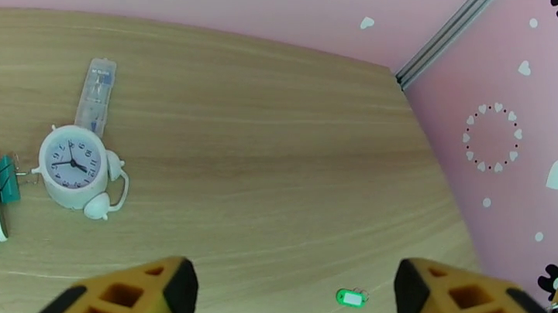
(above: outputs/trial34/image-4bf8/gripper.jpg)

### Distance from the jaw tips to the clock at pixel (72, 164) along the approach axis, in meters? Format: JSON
{"value_m": 0.173}

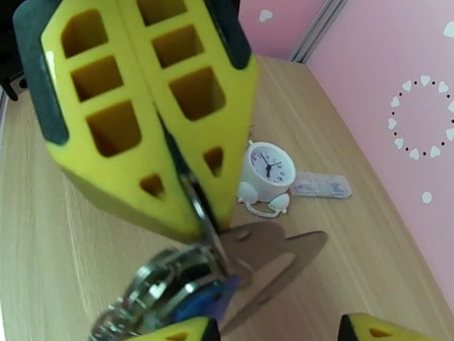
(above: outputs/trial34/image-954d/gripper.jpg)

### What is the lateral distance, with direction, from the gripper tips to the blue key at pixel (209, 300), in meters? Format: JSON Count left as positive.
{"left_m": 0.019}

